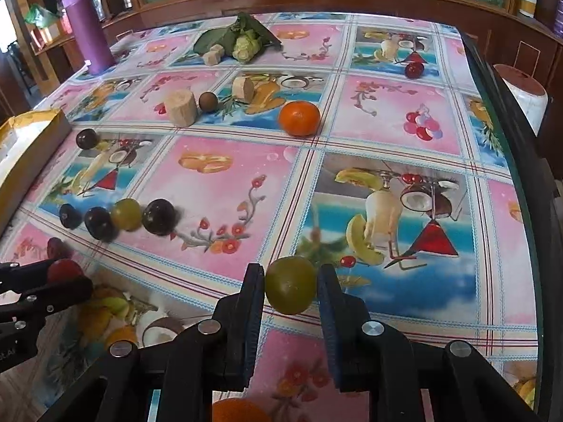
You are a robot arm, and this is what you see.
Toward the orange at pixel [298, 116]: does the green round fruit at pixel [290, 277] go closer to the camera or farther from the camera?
farther

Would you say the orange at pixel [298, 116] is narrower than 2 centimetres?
No.

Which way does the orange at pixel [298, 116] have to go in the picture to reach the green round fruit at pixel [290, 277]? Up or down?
down

